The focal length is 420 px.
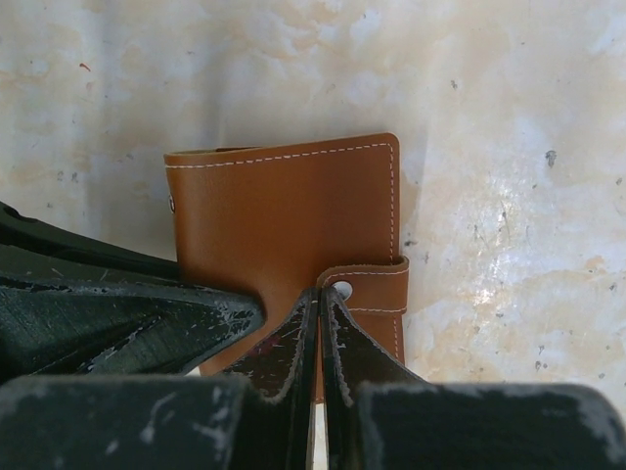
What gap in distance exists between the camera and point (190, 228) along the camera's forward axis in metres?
0.142

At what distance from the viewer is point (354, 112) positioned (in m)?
0.160

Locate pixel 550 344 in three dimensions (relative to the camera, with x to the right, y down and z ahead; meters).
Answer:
(0.095, 0.044, 0.165)

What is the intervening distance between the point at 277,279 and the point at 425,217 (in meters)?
0.062

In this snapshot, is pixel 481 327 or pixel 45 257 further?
pixel 481 327

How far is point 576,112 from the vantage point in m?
0.146

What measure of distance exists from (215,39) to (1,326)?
0.391 feet

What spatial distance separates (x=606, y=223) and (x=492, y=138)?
0.053 meters

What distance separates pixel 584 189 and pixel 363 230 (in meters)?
0.083

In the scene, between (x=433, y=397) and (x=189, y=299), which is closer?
(x=433, y=397)

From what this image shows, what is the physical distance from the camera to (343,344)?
0.093m

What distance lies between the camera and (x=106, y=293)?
122mm

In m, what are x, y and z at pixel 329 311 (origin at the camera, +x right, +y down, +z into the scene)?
(0.005, 0.021, 0.115)

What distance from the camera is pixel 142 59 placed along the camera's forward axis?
17.0 cm

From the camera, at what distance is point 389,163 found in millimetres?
147

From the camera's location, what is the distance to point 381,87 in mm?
156

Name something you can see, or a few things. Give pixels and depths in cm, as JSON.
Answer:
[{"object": "tabletop", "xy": [553, 147], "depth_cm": 14.9}, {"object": "brown leather card holder", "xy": [284, 211], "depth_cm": 14.5}]

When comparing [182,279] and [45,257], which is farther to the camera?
[182,279]
